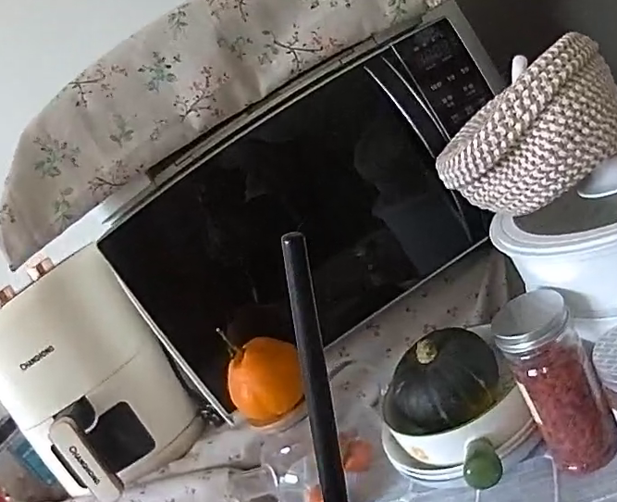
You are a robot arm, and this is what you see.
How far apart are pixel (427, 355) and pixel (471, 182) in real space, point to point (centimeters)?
15.4
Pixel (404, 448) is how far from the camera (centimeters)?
48.4
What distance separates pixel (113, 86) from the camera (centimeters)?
52.6
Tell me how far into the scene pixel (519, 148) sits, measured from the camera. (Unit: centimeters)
39.8
